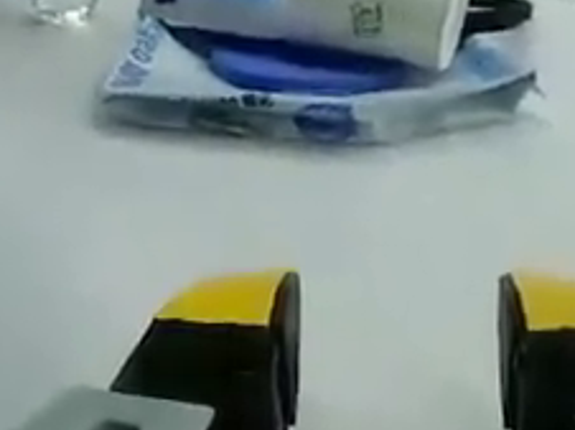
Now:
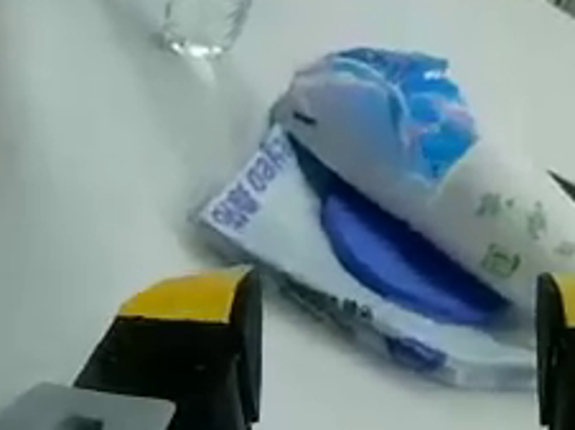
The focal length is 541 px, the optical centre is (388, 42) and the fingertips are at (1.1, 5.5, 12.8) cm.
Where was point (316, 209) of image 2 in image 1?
[203, 62]
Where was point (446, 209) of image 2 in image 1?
out of view
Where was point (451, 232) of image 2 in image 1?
[316, 17]
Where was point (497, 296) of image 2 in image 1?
[390, 60]
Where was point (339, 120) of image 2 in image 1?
out of view
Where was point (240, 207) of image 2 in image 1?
[133, 75]
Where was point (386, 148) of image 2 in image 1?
out of view
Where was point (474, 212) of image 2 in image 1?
out of view
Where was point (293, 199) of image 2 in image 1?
[178, 58]
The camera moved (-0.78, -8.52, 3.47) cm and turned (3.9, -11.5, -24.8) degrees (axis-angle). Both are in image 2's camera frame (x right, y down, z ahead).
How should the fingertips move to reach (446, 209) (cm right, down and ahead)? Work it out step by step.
Same point in image 1: out of view, so can't triangulate
Estimated depth: about 23.9 cm
Right of the camera: about 2.7 cm
Down from the camera: about 7.7 cm
From the fingertips = (right, down, depth) - fingertips = (2.7, 7.7, 23.9) - (1.1, 5.5, 12.8) = (1.6, 2.2, 11.1) cm
If I closed now, would that point be between the fingertips? no
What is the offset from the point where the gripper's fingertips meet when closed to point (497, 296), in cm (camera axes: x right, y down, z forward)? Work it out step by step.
Same point in image 1: (390, 60)
Lens distortion: too large to triangulate
Estimated depth: about 23.8 cm
Right of the camera: about 5.3 cm
Down from the camera: about 12.3 cm
From the fingertips = (right, down, depth) - fingertips = (5.3, 12.3, 23.8) - (1.1, 5.5, 12.8) = (4.2, 6.8, 11.0) cm
If I closed now, would that point be between the fingertips? no
